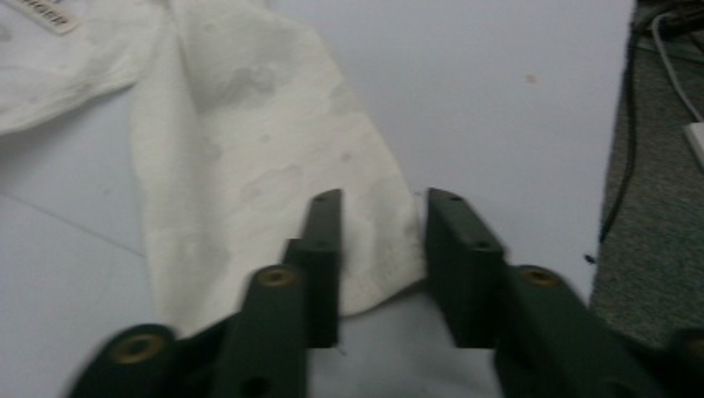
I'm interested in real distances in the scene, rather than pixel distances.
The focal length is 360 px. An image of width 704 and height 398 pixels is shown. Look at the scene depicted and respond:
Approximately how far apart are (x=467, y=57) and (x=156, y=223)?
5.10 inches

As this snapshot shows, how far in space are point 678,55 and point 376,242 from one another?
1311 mm

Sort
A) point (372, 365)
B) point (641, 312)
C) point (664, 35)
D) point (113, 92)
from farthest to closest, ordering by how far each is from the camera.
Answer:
1. point (664, 35)
2. point (641, 312)
3. point (113, 92)
4. point (372, 365)

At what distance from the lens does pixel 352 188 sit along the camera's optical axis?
4.80 inches

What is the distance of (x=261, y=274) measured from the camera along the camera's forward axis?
6.9 cm

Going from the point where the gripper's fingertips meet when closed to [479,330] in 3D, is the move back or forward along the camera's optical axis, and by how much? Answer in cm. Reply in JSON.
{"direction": "back", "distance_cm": 3.8}

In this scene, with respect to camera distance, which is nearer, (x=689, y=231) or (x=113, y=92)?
(x=113, y=92)

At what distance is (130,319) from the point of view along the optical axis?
10.6 centimetres

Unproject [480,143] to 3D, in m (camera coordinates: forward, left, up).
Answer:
(0.129, -0.046, 0.020)

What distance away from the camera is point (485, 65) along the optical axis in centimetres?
14.2

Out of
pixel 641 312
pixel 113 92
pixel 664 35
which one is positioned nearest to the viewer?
pixel 113 92

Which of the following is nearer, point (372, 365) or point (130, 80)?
point (372, 365)

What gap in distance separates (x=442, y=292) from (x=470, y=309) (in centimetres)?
1.1

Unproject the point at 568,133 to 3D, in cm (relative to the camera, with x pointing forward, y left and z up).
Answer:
(12.9, -7.8, 2.3)

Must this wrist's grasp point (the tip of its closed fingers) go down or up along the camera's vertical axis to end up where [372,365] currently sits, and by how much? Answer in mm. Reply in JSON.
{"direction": "down", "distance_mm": 40}

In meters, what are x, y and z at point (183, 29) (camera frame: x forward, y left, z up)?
(0.141, 0.066, 0.067)

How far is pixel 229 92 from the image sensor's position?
13.8 cm

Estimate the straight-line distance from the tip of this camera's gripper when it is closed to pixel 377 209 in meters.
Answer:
0.005

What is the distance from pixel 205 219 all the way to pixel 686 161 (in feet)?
3.766

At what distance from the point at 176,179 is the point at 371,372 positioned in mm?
86

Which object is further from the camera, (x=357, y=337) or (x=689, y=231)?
(x=689, y=231)

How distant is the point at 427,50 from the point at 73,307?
0.153 meters

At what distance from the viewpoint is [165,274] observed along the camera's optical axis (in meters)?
0.108

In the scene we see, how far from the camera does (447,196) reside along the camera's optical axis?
0.092m

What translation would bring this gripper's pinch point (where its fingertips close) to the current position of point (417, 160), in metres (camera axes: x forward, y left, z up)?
(0.014, -0.014, 0.020)

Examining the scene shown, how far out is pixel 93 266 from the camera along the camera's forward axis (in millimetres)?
113

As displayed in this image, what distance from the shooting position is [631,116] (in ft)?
3.036
